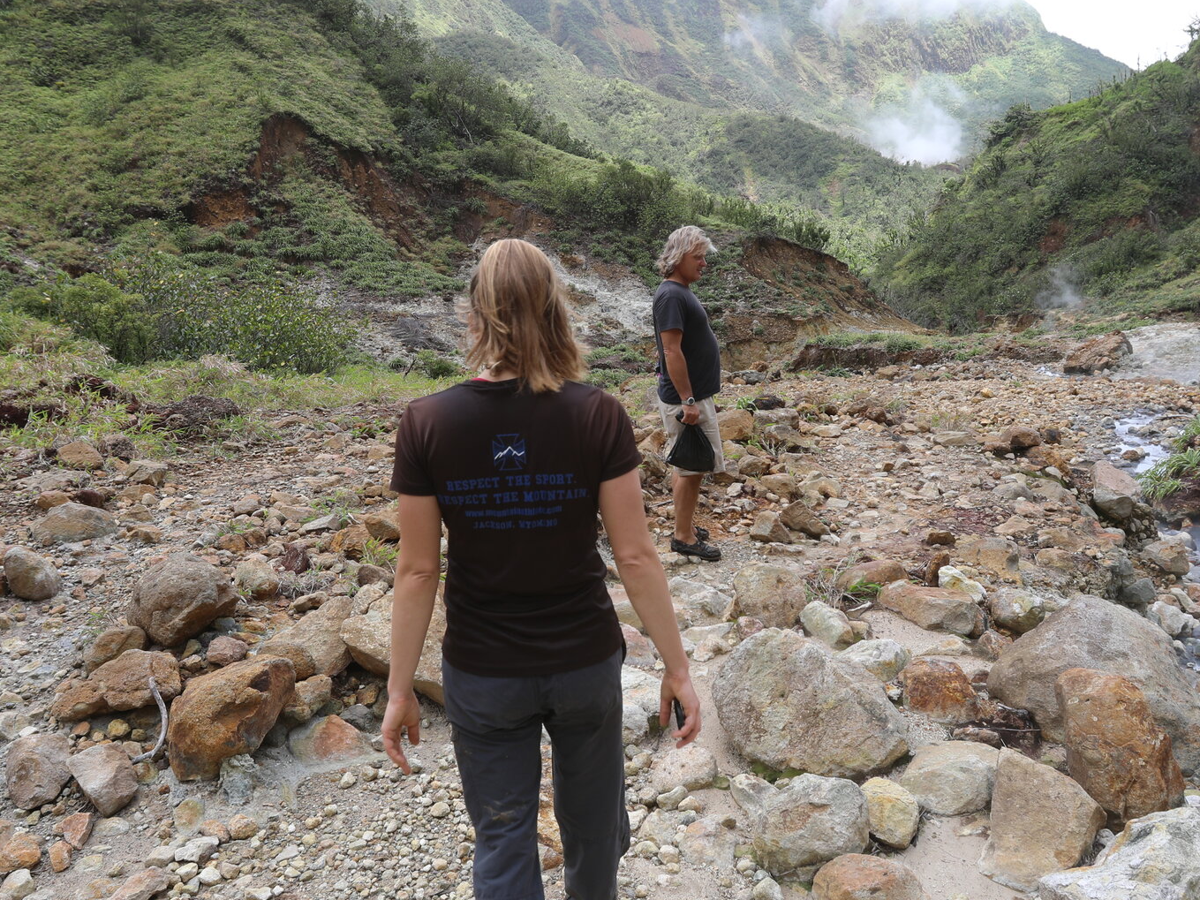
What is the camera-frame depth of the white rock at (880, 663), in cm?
338.1
